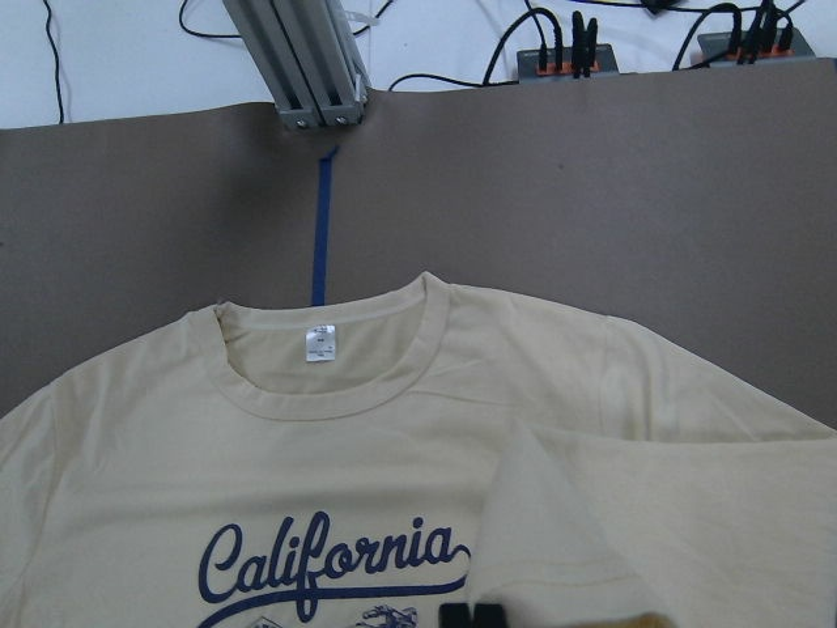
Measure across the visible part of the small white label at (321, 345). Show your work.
Actual size ≈ 2.5 cm
Opposite edges: (321, 326), (321, 360)
Apparent size = 360 − 326 = 34 px
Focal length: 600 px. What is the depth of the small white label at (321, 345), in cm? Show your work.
Depth = focal length × actual size ÷ apparent size = 600 × 2.5 ÷ 34 = 44.1 cm
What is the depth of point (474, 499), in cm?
38.7
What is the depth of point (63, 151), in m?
0.528
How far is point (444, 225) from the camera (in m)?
0.456
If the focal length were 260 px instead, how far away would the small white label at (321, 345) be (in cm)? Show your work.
Depth = focal length × actual size ÷ apparent size = 260 × 2.5 ÷ 34 = 19.1 cm
